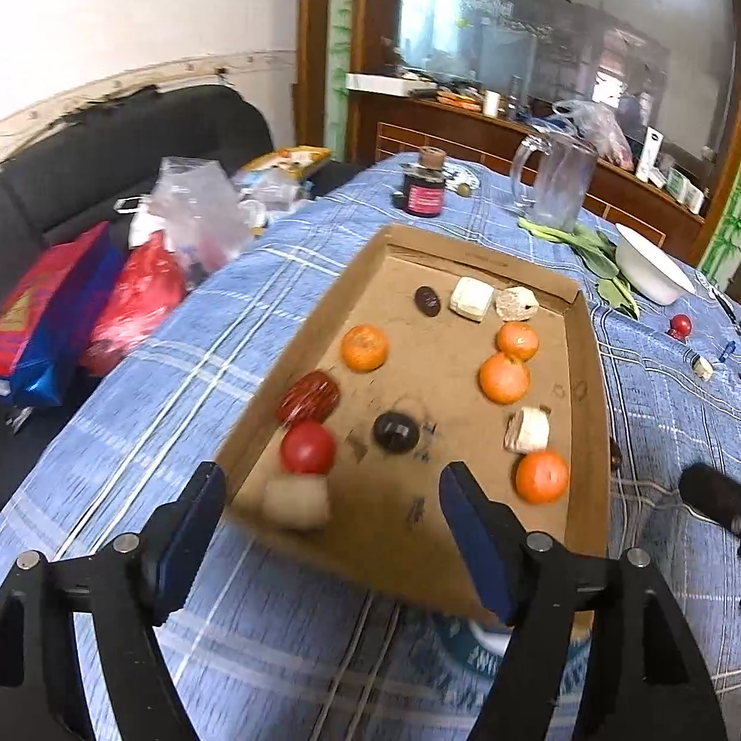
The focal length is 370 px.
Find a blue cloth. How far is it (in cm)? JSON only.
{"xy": [276, 651], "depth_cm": 13.5}
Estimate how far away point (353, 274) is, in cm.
29.2
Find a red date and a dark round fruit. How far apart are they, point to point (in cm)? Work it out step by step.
Red date: at (313, 396), depth ≈ 21.2 cm
Dark round fruit: at (393, 432), depth ≈ 20.1 cm
Gap in the image plane ≈ 4.9 cm
Depth gap = 21.2 - 20.1 = 1.1 cm
Distance = sqrt(gap in the image plane^2 + depth gap^2) = sqrt(4.9^2 + 1.1^2) = 5.0 cm
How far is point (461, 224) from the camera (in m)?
0.42
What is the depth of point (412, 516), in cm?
18.6
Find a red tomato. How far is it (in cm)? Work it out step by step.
Position in the image: (306, 448)
Edges: (280, 446), (335, 448)
Apparent span = sqrt((335 - 280)^2 + (448 - 446)^2) = 55 px
Real span ≈ 2.9 cm
Depth = focal length * real span / apparent span = 370 * 2.9 / 55 = 19.5 cm
